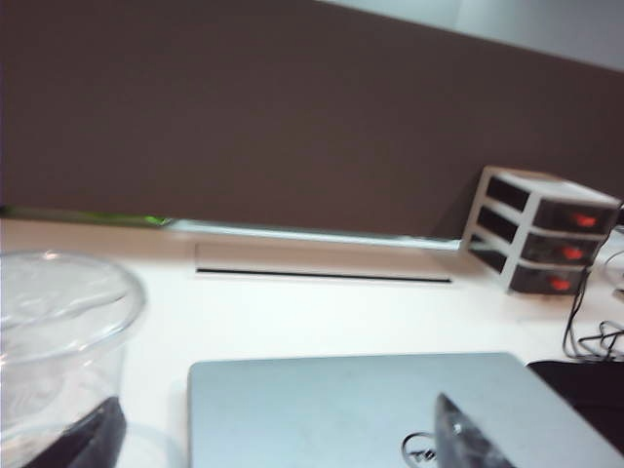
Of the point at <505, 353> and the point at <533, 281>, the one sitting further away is the point at <533, 281>.
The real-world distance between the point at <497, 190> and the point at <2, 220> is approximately 714 mm.
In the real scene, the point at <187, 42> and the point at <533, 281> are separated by 576 mm, point to point.
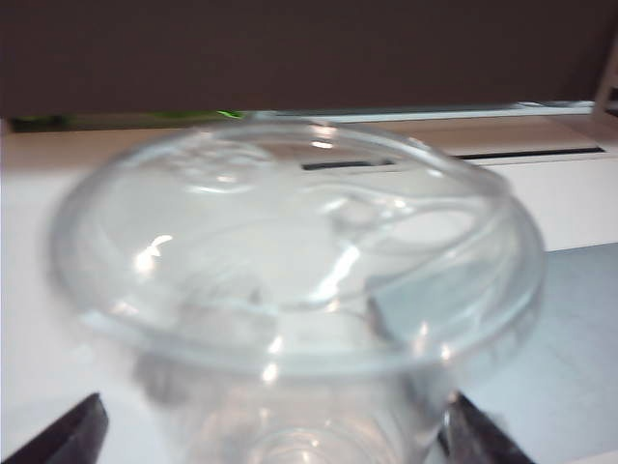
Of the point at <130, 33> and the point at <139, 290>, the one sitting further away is the point at <130, 33>.
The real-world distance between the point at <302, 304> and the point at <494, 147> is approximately 362 mm.
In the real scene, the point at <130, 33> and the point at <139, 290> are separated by 314 mm, point to point.
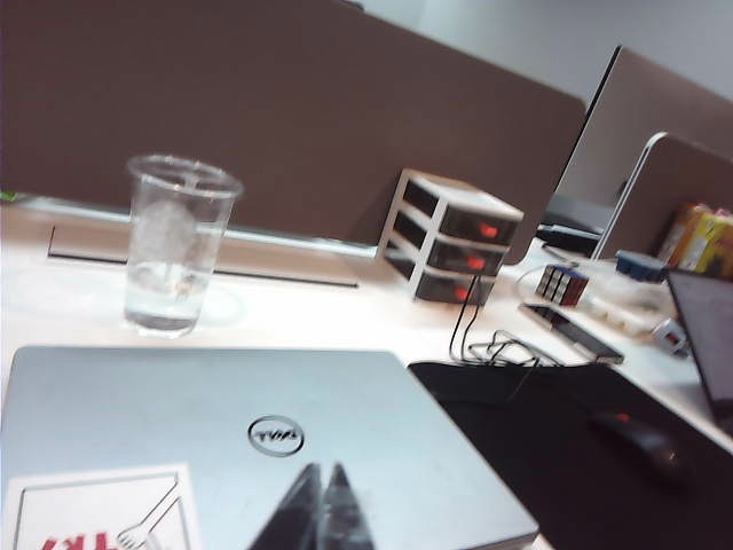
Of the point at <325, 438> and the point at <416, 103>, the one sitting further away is the point at <416, 103>.
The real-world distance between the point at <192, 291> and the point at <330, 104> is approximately 365 mm.
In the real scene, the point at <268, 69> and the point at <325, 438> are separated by 487 mm, point to point.
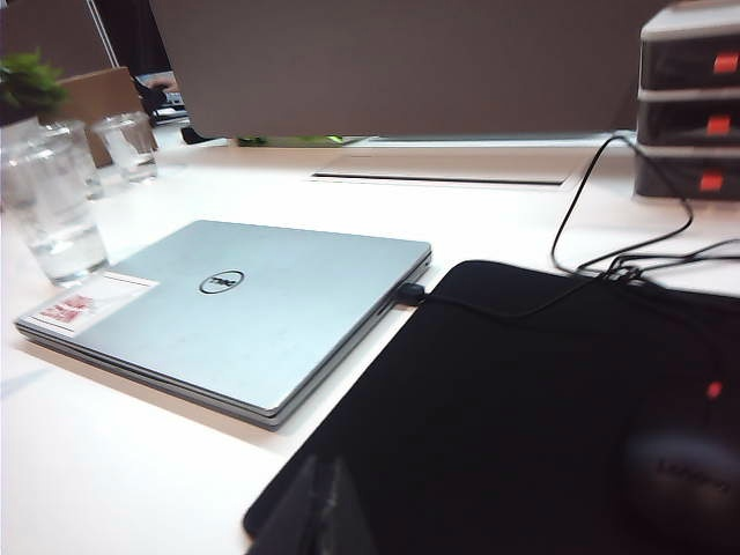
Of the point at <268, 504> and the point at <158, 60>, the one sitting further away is the point at <158, 60>.
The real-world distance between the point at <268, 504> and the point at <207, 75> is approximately 909 mm.
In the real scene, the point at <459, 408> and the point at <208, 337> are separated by 203 mm, point to point.
